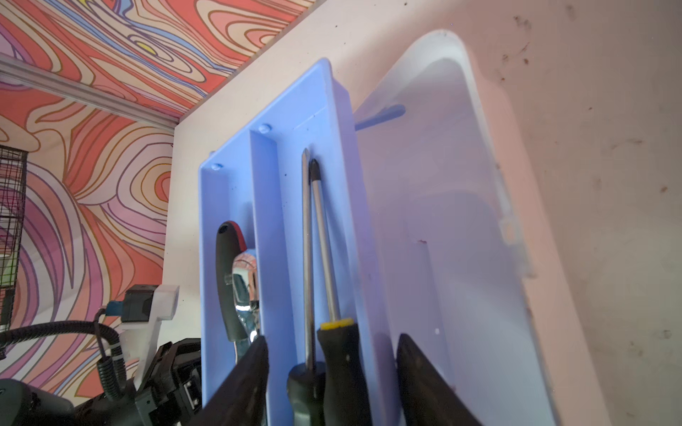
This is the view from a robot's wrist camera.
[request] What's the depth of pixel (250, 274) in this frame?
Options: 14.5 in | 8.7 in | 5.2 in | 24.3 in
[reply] 5.2 in
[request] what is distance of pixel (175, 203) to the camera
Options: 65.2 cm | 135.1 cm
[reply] 65.2 cm
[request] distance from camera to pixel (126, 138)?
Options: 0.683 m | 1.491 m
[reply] 0.683 m
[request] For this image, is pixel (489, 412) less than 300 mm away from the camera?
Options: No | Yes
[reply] Yes
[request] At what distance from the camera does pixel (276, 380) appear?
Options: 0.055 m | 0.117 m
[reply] 0.117 m
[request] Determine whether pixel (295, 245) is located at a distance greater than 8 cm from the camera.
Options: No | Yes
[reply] Yes
